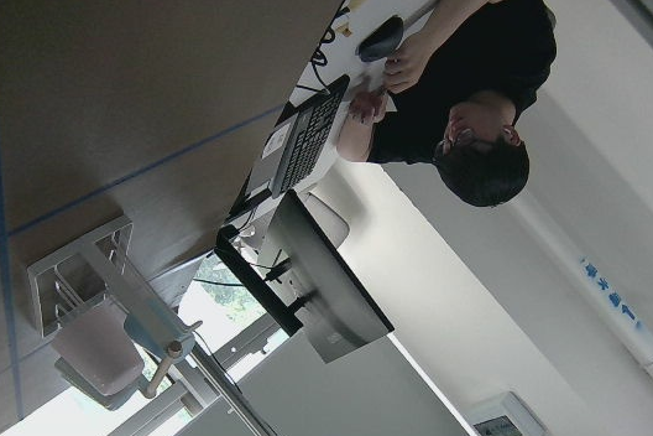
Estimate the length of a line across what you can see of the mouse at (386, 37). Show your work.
Actual span ≈ 10.0 cm
Edges: (361, 60), (402, 24)
Span in pixels = √((402 - 361)² + (60 - 24)²) = 55 px
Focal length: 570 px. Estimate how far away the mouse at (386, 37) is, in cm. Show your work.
Distance = focal length × actual span / span in pixels = 570 × 10.0 / 55 = 103.6 cm
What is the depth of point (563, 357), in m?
2.353
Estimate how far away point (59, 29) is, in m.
0.376
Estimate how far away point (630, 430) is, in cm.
234.5
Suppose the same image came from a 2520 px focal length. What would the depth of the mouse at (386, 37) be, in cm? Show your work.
Distance = focal length × actual span / span in pixels = 2520 × 10.0 / 55 = 458.2 cm
